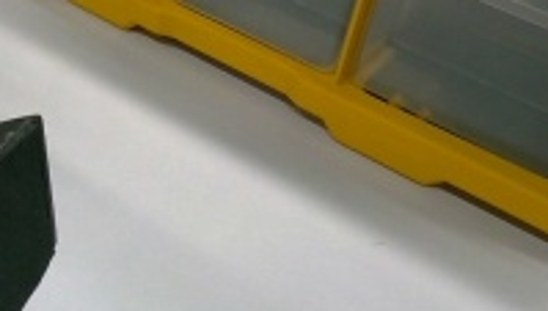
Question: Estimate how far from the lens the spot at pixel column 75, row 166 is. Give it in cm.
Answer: approx. 23.4 centimeters

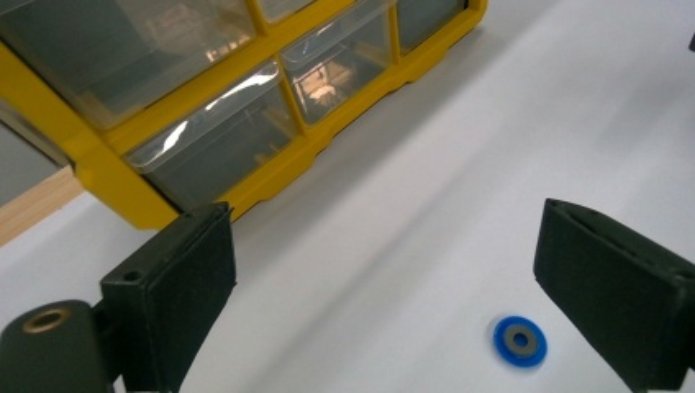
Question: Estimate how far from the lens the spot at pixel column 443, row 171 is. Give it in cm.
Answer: approx. 29.0 centimeters

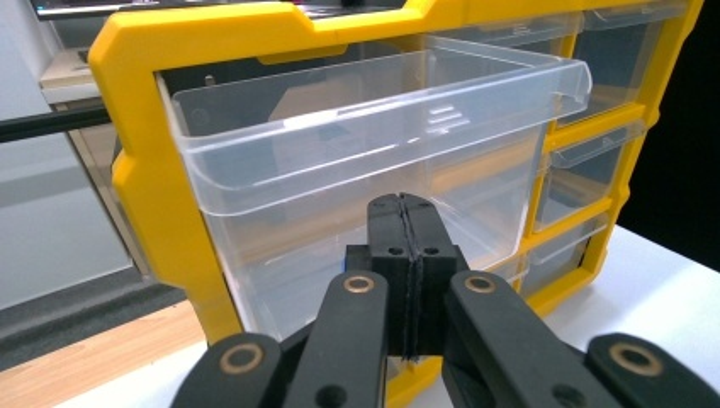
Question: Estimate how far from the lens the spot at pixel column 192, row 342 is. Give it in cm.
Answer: approx. 37.6 centimeters

